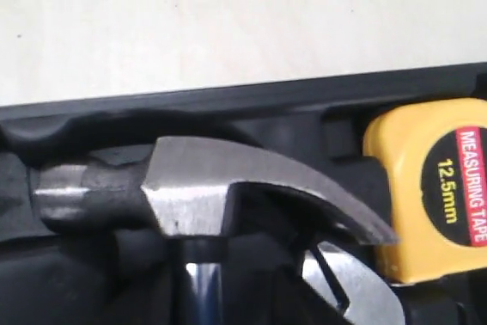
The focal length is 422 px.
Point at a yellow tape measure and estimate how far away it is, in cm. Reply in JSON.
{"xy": [431, 189], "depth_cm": 14.5}
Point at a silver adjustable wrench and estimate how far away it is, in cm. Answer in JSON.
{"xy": [358, 300], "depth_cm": 13.7}
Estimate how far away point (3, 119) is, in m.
0.122
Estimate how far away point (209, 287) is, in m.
0.099
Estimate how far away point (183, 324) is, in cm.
9.9
